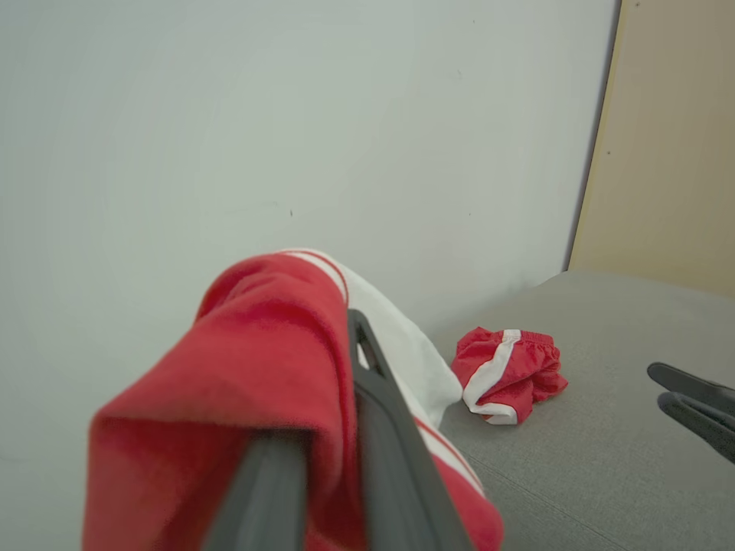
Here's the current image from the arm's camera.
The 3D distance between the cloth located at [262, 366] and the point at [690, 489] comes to 558 mm.
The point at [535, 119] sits 1113 mm from the camera.
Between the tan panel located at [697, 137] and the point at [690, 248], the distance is 352 mm.
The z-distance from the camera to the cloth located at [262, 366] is 69 mm.
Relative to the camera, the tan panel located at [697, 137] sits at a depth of 1225 mm.
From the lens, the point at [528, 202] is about 1225 mm away.
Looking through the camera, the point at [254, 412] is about 63 mm away.
